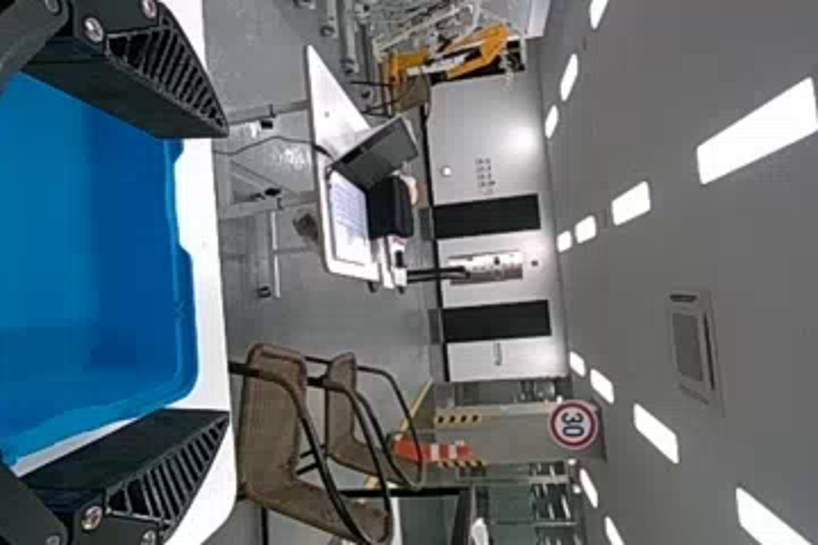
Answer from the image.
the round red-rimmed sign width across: 0.46m
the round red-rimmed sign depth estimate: 4.75m
